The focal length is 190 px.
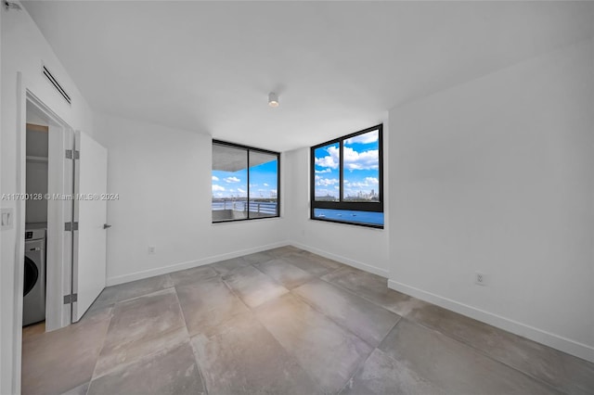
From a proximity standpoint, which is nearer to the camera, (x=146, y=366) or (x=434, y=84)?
(x=146, y=366)

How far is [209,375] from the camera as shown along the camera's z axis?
1393mm

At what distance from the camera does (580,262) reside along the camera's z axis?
1.55 meters

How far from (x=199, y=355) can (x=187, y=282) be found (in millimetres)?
1561

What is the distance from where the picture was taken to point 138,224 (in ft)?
9.86

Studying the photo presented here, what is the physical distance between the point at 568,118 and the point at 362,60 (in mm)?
1749

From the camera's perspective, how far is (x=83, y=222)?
2064 mm

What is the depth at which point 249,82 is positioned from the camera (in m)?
2.00

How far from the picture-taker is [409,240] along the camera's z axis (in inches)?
99.3

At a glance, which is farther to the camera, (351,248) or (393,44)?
(351,248)

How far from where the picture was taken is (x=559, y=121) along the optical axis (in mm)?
1618

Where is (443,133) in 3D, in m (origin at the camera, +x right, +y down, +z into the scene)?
(1.68, -0.73, 2.22)

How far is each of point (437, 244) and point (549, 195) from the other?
0.99 m

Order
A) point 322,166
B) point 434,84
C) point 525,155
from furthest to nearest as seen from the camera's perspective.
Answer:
point 322,166, point 434,84, point 525,155

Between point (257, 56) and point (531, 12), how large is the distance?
1.95m

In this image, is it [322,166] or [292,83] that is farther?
[322,166]

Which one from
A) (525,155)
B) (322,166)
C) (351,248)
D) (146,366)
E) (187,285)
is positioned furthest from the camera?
(322,166)

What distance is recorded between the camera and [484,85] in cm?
193

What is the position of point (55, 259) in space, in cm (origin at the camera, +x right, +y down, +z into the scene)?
(-235, 60, 187)

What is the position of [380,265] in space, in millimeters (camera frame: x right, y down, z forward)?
(1373, 1115, 3152)

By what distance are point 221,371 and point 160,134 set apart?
334 centimetres

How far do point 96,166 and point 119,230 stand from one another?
1.01 m

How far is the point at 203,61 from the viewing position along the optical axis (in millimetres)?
1717
